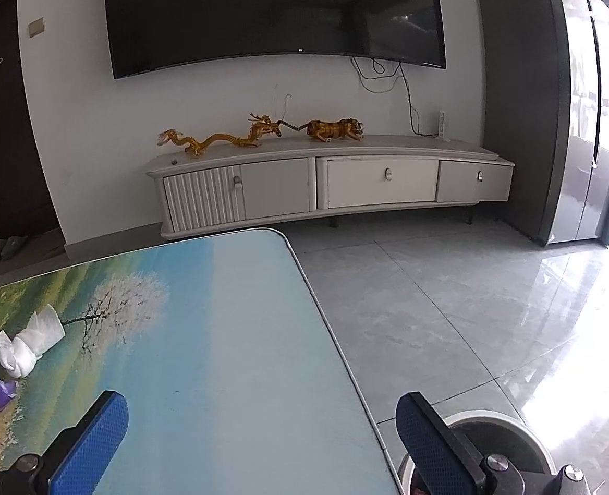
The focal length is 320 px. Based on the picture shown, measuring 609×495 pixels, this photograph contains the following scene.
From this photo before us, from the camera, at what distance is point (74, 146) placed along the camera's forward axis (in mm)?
1154

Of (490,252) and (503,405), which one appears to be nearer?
(503,405)

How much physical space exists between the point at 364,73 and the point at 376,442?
1.60m

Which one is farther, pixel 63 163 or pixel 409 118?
pixel 409 118

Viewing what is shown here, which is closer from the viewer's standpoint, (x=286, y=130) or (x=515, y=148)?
(x=286, y=130)

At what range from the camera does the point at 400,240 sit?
141.4cm

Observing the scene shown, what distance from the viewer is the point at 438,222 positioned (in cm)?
160.6

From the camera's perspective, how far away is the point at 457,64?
149.3cm

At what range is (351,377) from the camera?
0.20 m

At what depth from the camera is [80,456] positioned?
0.06m

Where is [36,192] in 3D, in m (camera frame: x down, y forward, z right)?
(-0.485, 1.625, -1.800)

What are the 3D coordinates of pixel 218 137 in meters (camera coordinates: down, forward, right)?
(-0.469, 1.261, -0.341)

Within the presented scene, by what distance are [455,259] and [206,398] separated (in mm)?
1311

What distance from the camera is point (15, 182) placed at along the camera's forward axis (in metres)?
1.54

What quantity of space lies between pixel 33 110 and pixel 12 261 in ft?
3.51

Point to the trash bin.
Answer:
(523,446)

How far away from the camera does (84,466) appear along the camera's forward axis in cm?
5.7

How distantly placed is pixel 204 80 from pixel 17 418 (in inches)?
54.35
